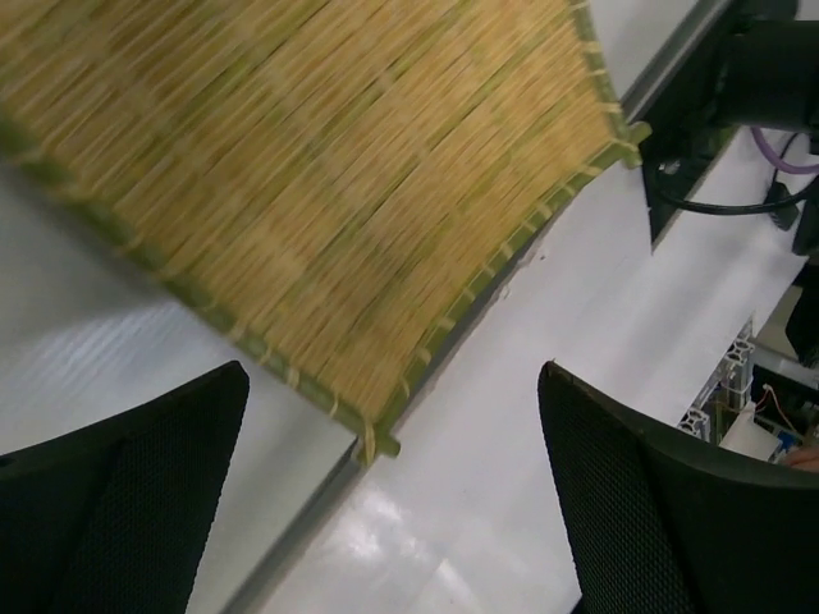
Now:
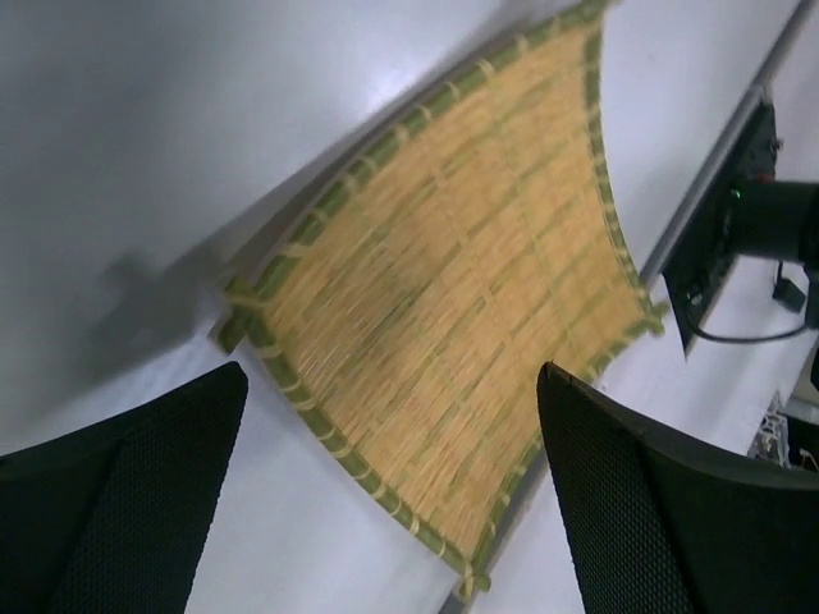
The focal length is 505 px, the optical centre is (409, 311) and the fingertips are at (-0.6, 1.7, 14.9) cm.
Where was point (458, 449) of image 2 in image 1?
[357, 291]
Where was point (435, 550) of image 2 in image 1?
[324, 408]
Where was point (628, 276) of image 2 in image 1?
[598, 83]
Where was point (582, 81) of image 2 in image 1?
out of view
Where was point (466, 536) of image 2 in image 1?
[370, 396]
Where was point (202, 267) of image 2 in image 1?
out of view
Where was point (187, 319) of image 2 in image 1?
out of view
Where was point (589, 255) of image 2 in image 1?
[542, 45]
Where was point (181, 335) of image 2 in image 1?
out of view
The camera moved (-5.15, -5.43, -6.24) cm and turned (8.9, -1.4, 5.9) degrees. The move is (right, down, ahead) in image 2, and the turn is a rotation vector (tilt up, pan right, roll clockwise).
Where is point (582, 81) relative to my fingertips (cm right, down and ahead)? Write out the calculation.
Match in image 1: out of view, so can't triangulate
Estimated depth ~ 24.6 cm
Right of the camera ~ 8.5 cm
Down from the camera ~ -11.4 cm
From the fingertips = (right, down, depth) - fingertips = (8.5, -11.4, 24.6) - (-0.6, 1.7, 14.9) = (9.1, -13.1, 9.7) cm
If I closed now, would that point be between the fingertips? no
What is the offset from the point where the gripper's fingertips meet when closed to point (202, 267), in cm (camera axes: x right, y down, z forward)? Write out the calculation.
Match in image 1: out of view, so can't triangulate
Estimated depth ~ 15.8 cm
Right of the camera = (x - centre x) * depth / focal length = (202 - 409) * 15.8 / 505 = -6.5 cm
Down from the camera = (y - centre y) * depth / focal length = (267 - 311) * 15.8 / 505 = -1.4 cm
From the fingertips = (right, down, depth) - fingertips = (-6.5, -1.4, 15.8) - (-0.6, 1.7, 14.9) = (-5.9, -3.1, 0.9) cm
If I closed now, would that point be between the fingertips? no
